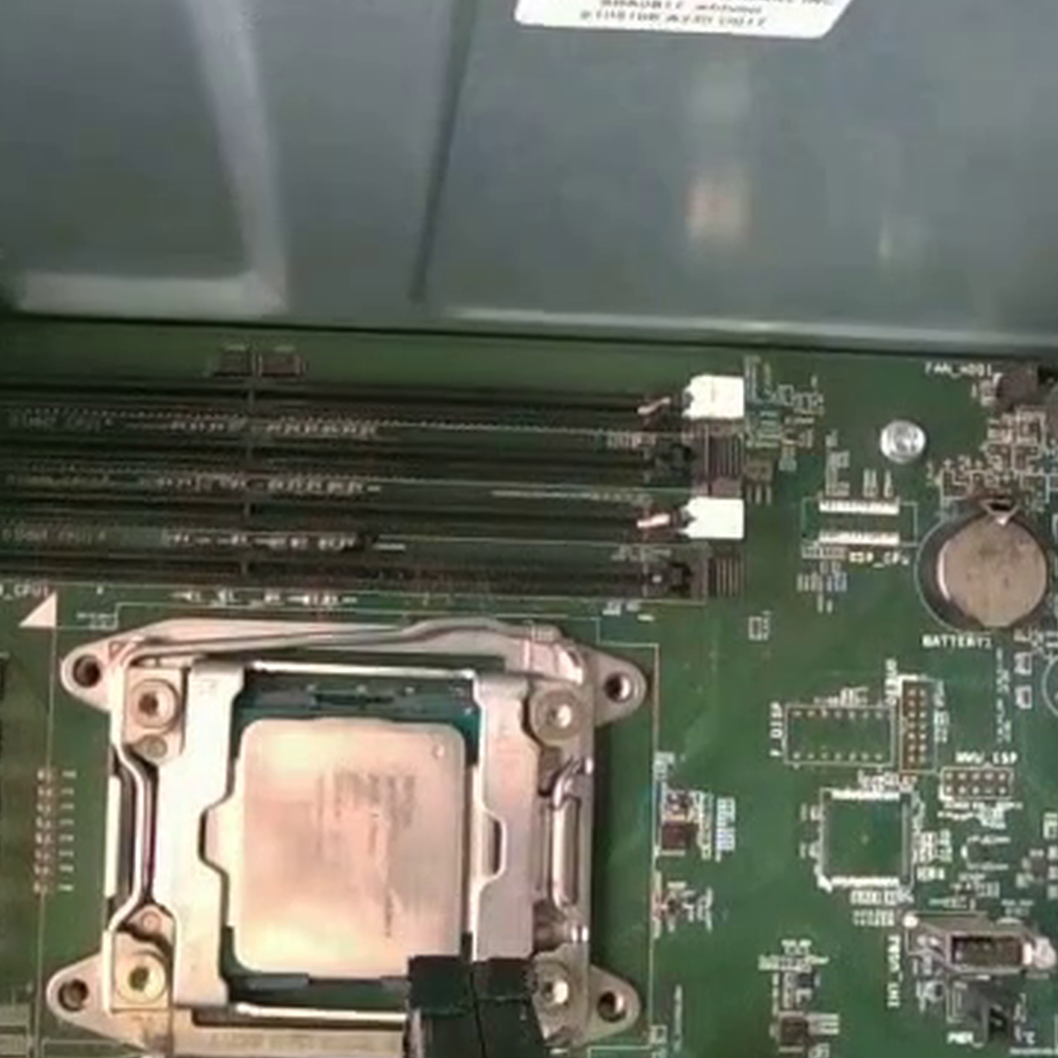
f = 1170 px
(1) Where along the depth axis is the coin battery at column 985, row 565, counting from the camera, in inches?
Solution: 8 in
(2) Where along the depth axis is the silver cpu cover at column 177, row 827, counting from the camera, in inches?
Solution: 8 in
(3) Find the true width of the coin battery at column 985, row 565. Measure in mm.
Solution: 23 mm
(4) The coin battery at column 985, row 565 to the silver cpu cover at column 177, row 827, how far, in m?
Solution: 0.15 m
